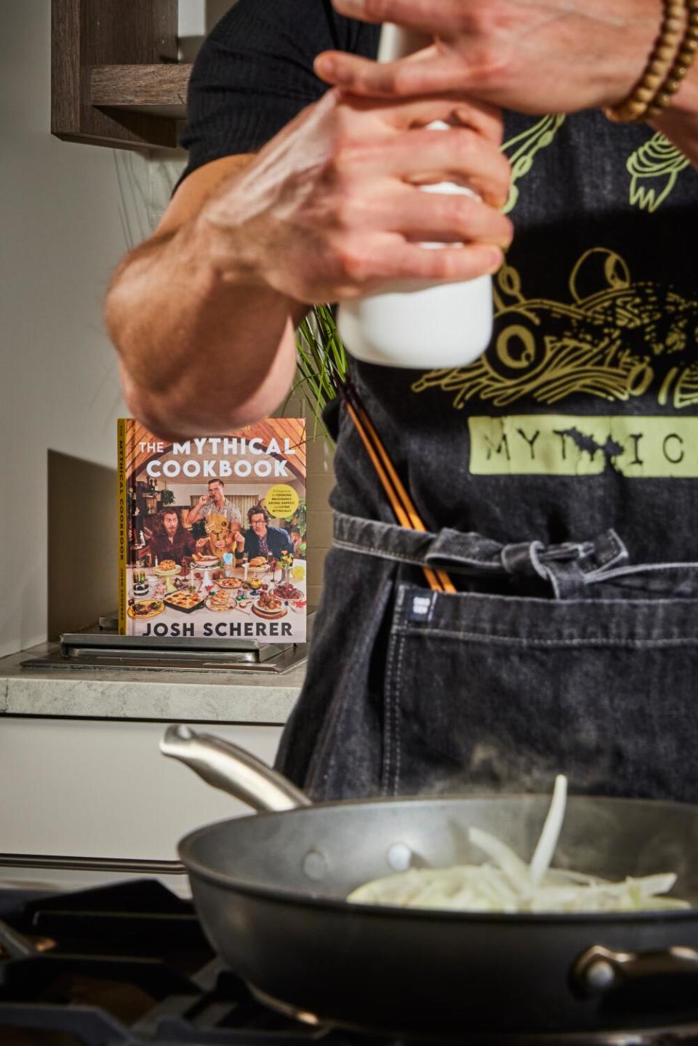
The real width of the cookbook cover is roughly 0.22 m.
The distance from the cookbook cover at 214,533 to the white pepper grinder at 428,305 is 1.40 m.
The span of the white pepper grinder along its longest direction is 0.17 m.
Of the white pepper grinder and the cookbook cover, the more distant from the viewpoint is the cookbook cover.
